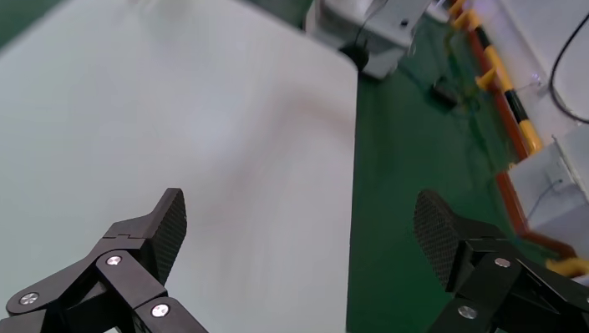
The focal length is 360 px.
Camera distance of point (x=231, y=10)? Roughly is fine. It's roughly 77 cm from the lens.
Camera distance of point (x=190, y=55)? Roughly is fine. It's roughly 63 cm from the lens.
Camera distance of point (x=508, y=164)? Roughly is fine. It's roughly 219 cm from the lens.
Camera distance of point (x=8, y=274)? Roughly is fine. It's roughly 32 cm from the lens.
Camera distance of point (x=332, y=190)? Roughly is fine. It's roughly 64 cm from the lens.
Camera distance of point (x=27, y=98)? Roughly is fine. It's roughly 43 cm from the lens.
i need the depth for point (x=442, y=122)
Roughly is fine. 222 cm.
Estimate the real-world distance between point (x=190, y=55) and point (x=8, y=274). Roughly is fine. 43 cm or so.
